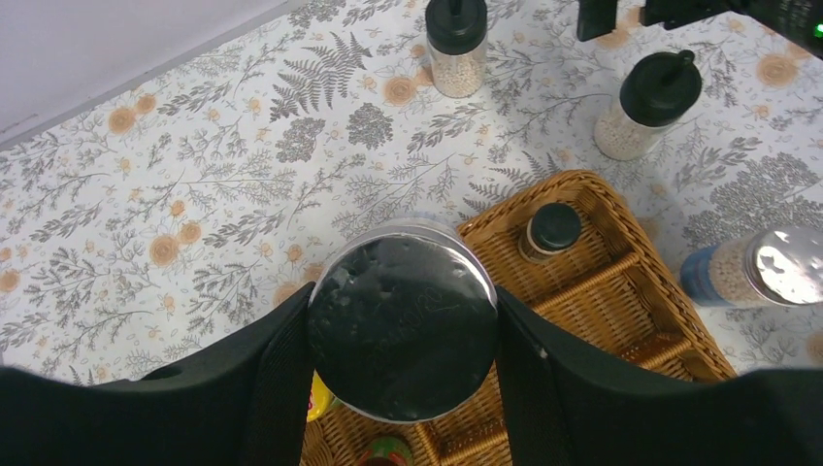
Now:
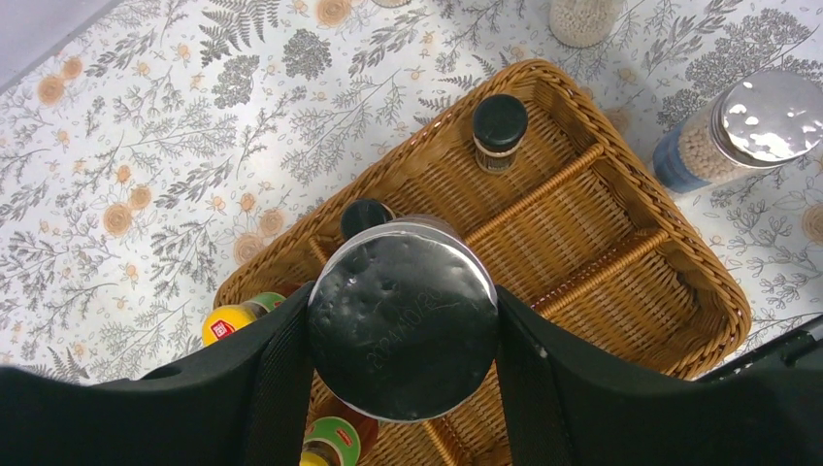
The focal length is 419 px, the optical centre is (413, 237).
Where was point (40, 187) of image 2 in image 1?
[93, 209]
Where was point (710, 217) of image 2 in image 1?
[725, 329]
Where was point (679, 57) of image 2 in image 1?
[705, 182]
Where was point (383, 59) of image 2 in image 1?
[441, 142]
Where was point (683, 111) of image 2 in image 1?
[706, 229]
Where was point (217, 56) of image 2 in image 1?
[286, 115]
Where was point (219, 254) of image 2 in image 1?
[259, 299]
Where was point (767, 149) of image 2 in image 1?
[792, 291]
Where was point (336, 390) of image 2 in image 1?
on the gripper
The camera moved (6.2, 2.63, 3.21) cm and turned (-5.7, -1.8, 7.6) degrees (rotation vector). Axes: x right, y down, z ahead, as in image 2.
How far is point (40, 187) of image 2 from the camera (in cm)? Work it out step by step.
In image 1: (93, 209)
Lens distortion: small
With the camera's turn undone = (93, 209) rotated by (5.7, 1.8, -7.6) degrees = (108, 209)
Shift in x = 108 - 40 = 68 px
Pixels from centre = 108 - 413 = -305 px
Depth = (focal length * move right - pixels from centre * move ahead) / shift = (419 * 6.2 - (-305) * 3.21) / 68 = (2597.8 - (-979.05)) / 68 = 3576.85 / 68 = 52.6 cm
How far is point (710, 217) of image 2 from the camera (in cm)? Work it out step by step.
In image 1: (725, 329)
Lens distortion: small
With the camera's turn undone = (725, 329) rotated by (5.7, 1.8, -7.6) degrees = (749, 245)
Shift in x = 749 - 710 = 39 px
Pixels from centre = 749 - 413 = 336 px
Depth = (focal length * move right - pixels from centre * move ahead) / shift = (419 * 6.2 - 336 * 3.21) / 39 = (2597.8 - 1078.56) / 39 = 1519.24 / 39 = 39.0 cm
